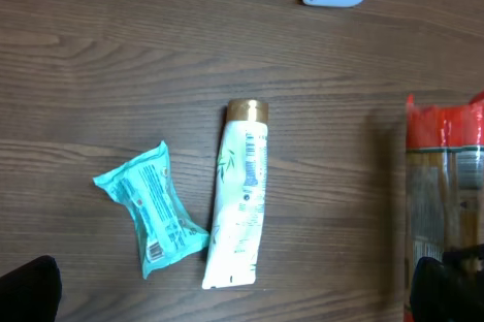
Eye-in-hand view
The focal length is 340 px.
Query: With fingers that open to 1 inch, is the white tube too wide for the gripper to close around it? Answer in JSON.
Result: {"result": true}
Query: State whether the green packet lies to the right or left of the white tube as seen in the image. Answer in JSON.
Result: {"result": "left"}
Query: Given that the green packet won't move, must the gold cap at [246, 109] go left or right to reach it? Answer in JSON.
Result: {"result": "left"}
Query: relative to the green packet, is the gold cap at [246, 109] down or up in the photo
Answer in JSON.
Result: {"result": "up"}
